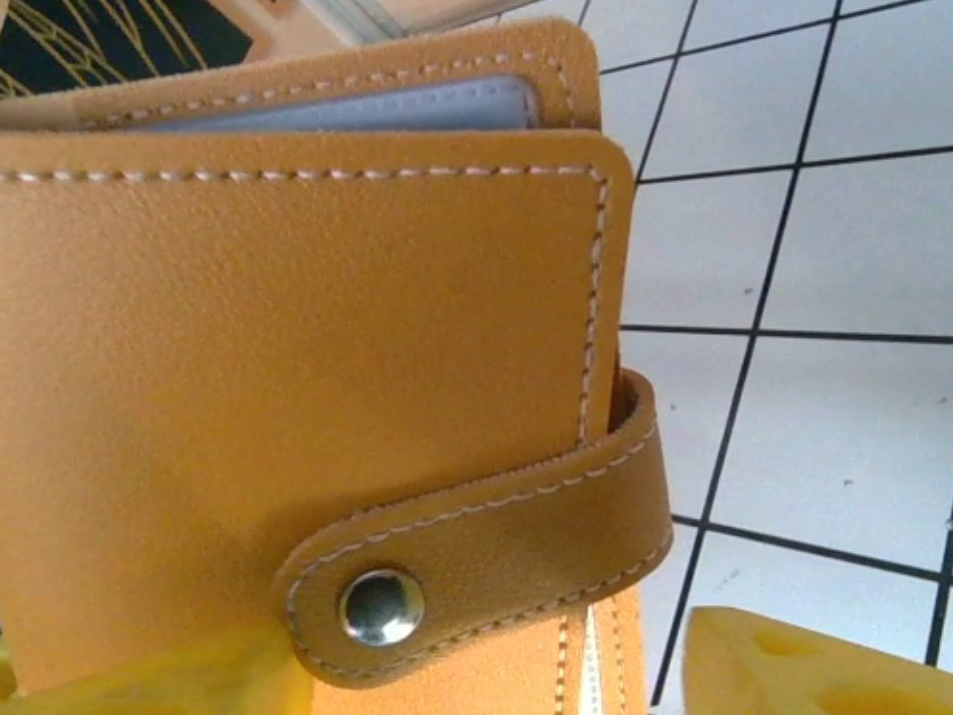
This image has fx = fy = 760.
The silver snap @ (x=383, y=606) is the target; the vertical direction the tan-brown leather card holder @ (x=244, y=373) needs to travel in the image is down.
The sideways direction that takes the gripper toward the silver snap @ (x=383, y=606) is left.
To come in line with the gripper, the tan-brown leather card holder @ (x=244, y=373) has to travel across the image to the right.
